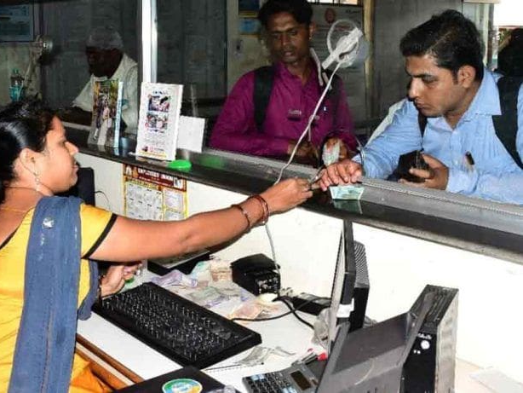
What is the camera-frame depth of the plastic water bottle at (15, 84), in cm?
375.6
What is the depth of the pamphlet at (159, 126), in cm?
238.3
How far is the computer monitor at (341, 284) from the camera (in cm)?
132.4
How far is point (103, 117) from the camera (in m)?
2.641
